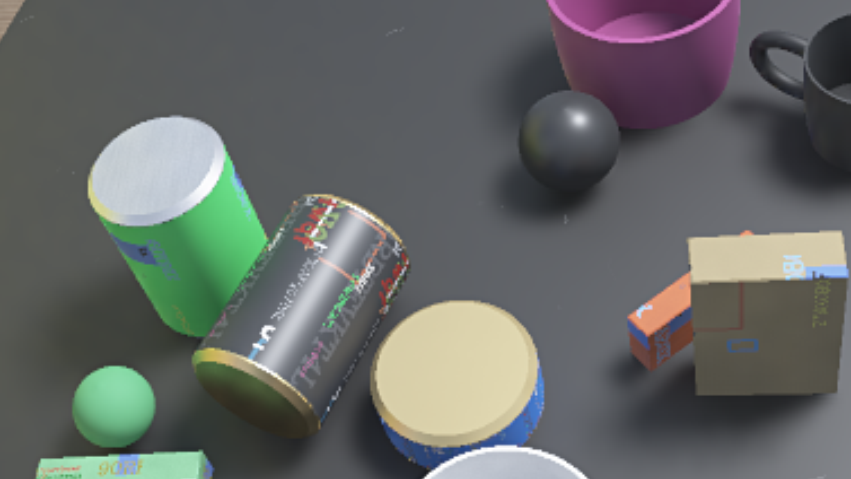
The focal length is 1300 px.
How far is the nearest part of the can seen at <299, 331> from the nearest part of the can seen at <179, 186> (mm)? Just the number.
7
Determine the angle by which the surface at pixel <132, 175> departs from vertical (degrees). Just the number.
90
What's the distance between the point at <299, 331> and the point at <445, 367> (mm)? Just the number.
75
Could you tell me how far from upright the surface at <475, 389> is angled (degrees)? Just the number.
90
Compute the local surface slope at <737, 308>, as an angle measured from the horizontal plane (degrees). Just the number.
90
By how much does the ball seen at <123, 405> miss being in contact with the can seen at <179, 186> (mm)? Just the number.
39
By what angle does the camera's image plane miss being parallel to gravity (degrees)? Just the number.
51
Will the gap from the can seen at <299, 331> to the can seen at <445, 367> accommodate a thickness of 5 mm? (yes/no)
yes
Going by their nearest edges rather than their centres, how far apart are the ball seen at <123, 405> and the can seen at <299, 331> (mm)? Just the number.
31
